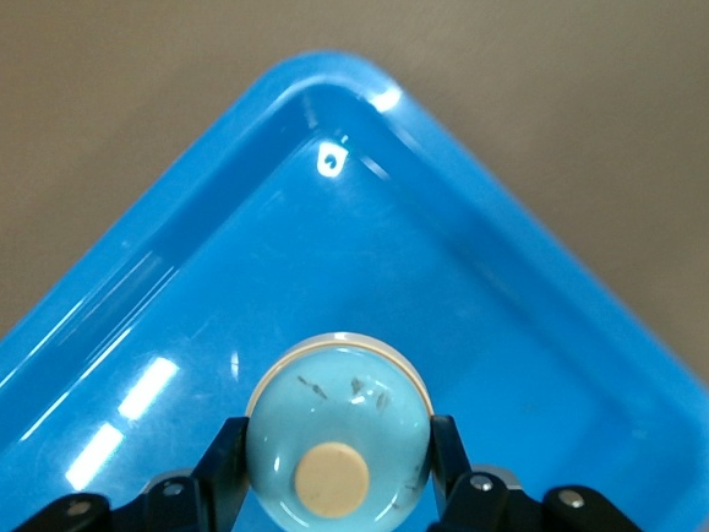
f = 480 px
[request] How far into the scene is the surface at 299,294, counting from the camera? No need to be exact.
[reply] About 22 cm
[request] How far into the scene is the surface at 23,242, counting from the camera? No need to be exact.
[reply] About 22 cm
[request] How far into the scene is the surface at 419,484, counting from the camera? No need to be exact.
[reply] About 14 cm
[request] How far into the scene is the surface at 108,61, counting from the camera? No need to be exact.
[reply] About 22 cm
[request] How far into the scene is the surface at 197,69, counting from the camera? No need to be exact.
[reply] About 22 cm
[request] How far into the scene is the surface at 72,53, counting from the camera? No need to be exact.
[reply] About 22 cm
